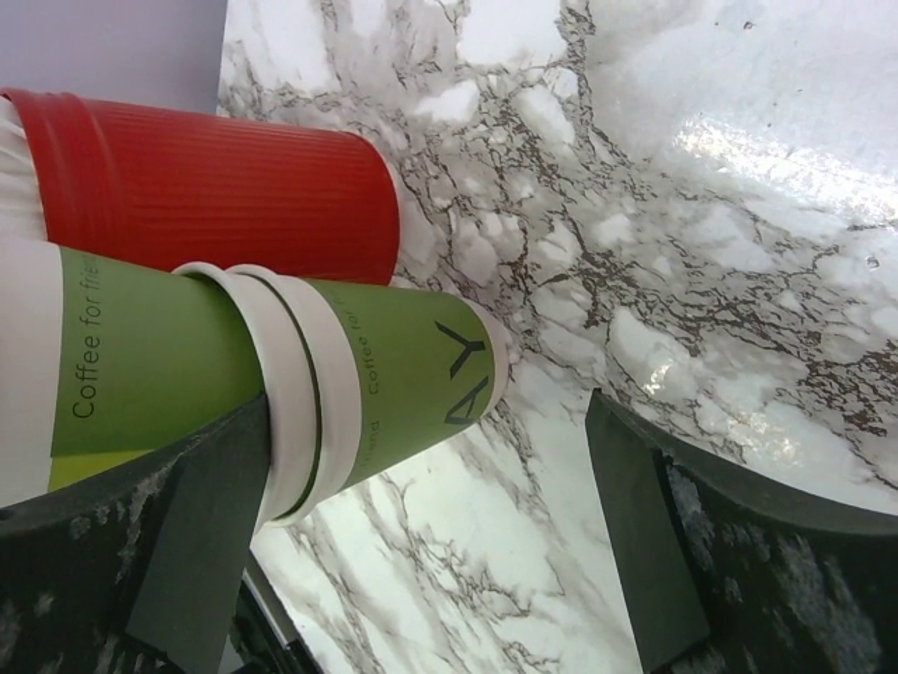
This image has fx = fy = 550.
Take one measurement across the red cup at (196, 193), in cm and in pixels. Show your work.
Physical size ≈ 15.2 cm
Endpoints: (36, 171), (397, 221)
Size in the image = sqrt((397 - 36)^2 + (221 - 171)^2) = 364 px
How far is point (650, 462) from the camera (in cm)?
10.2
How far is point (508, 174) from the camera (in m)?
0.235
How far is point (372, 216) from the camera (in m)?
0.277
